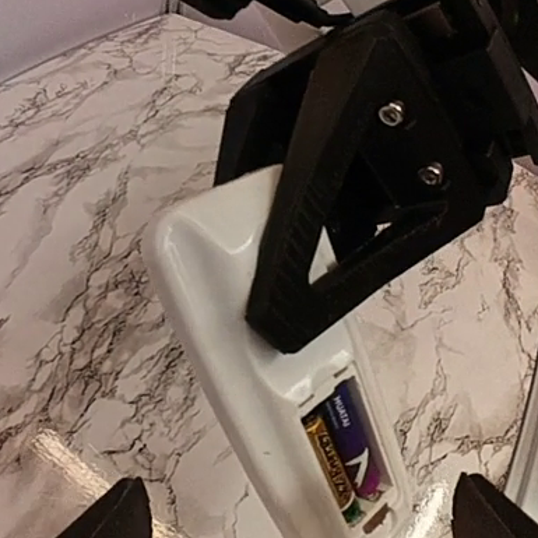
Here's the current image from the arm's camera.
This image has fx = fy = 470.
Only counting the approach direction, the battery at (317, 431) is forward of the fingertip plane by 2.7 centimeters.
